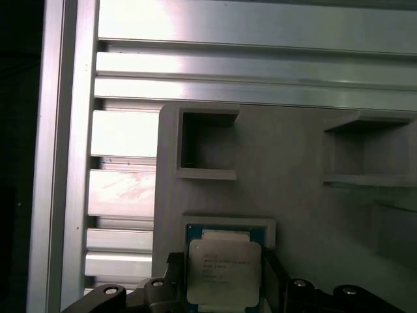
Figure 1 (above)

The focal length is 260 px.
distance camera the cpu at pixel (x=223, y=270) 0.147 metres.
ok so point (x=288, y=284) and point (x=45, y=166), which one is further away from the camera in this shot Point (x=45, y=166).
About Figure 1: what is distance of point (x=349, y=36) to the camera 0.176 metres.
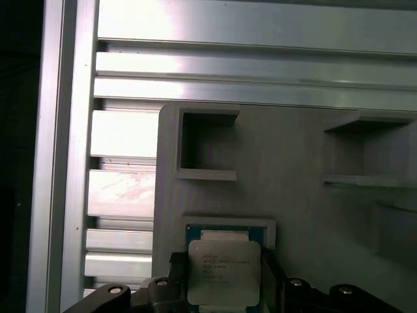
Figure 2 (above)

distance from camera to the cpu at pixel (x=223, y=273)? 0.147 metres.
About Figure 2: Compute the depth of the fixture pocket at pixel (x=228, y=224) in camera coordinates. 0.154 metres.
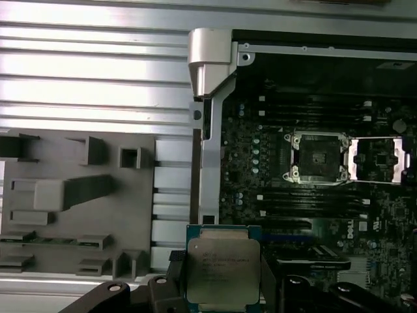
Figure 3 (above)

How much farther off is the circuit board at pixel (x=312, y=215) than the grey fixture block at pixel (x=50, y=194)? 0.129 metres.
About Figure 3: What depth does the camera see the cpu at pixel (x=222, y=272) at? 0.149 metres.
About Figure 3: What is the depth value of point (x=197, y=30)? 0.219 metres.
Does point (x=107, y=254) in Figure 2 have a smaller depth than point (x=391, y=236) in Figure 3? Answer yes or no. Yes.
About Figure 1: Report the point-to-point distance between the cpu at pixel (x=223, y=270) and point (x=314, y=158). 0.090 metres.
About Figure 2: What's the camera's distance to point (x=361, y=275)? 0.166 metres.
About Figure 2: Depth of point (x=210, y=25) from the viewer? 0.175 metres.
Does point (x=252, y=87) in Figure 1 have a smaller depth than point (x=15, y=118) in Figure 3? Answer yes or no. Yes.
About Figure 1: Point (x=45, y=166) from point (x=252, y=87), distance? 0.149 metres.
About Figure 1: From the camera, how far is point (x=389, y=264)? 0.167 metres.
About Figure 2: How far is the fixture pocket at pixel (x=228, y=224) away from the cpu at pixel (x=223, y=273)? 0.027 metres.
